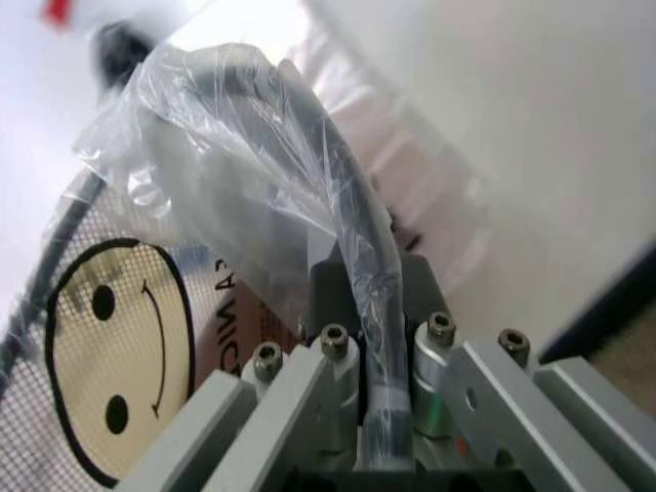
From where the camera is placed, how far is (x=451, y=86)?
1.093 feet

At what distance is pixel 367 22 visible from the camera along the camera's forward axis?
32.2cm

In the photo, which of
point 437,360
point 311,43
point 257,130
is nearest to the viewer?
point 437,360

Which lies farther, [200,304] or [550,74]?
[550,74]

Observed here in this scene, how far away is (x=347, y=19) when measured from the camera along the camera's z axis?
1.054 ft

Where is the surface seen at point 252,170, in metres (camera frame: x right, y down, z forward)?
(-0.032, -0.026, 0.148)

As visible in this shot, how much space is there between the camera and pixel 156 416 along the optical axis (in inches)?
8.17

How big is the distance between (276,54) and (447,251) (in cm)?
22.2

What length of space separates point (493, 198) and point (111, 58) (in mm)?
431

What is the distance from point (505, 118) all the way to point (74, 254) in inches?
14.67

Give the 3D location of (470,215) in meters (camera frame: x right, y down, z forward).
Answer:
(0.139, -0.024, 0.317)

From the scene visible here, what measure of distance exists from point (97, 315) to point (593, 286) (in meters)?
0.487

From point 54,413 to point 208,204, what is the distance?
0.123 meters

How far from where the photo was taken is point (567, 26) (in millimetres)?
307

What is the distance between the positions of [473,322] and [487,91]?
8.17 inches

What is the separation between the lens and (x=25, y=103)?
1.262 ft

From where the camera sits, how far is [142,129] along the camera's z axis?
0.504ft

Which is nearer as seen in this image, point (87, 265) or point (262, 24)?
point (87, 265)

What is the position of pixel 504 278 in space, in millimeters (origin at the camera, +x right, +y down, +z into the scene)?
(213, 26, 394)

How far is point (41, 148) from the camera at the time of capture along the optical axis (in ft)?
1.314

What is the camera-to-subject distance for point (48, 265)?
177 mm

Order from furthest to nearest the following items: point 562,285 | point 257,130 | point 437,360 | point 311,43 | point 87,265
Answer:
point 562,285
point 311,43
point 87,265
point 257,130
point 437,360

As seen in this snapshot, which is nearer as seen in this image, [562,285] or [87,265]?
[87,265]
